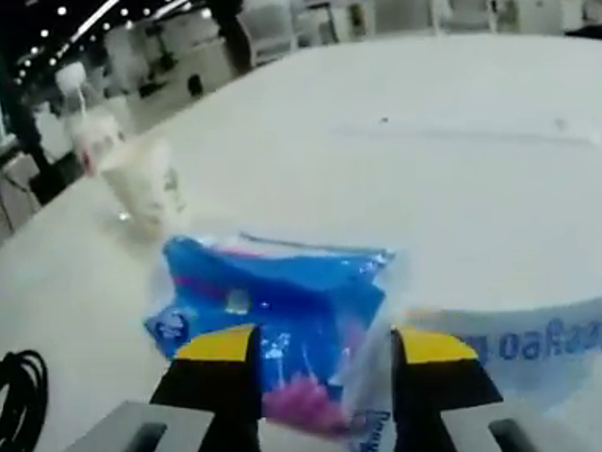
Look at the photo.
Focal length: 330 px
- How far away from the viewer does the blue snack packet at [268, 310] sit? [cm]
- Approximately 16.1 centimeters.
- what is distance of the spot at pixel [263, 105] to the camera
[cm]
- 53.0 centimeters from the camera.
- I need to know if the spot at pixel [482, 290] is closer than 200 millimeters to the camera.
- yes
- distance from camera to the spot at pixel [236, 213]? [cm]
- The camera is 28.0 centimeters from the spot at pixel [236, 213].
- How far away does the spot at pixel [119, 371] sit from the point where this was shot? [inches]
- That's 6.8 inches.
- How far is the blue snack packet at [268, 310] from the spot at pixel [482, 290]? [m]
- Roughly 0.111 meters in a straight line.
